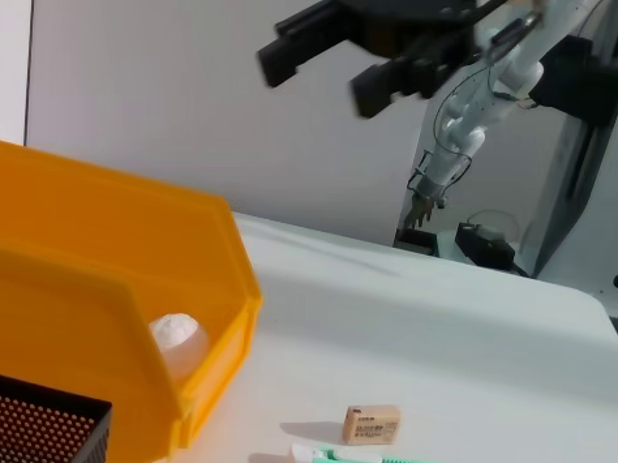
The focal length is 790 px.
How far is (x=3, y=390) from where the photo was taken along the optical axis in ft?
0.969

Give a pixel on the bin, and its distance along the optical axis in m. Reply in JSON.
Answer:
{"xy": [67, 228], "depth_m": 0.507}

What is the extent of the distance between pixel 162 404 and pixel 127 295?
0.057 metres

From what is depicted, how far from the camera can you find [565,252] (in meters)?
2.050

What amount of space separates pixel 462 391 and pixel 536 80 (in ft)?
4.700

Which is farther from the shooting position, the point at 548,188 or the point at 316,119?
the point at 548,188

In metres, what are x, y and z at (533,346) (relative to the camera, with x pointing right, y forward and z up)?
(0.184, 0.648, -0.094)

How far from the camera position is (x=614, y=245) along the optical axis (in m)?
2.021

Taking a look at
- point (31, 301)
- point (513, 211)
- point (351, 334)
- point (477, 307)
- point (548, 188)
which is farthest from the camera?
point (513, 211)

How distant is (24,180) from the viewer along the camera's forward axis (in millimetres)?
504

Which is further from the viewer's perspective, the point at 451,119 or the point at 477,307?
the point at 451,119

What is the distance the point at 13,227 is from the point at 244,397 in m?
0.183

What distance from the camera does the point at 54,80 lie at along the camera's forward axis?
0.815 m

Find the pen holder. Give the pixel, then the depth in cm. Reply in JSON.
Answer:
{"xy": [3, 462], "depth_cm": 30.6}

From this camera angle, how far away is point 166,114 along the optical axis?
82.1 cm

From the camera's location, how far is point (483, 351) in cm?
62.2

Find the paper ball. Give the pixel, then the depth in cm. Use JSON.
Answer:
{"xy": [176, 335], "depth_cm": 46.6}

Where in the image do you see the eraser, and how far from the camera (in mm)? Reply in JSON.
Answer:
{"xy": [373, 424], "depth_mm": 475}

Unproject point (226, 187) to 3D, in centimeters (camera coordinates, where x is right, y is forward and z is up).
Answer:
(-8.8, 84.6, 4.7)

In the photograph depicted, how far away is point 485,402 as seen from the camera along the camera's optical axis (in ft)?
1.813
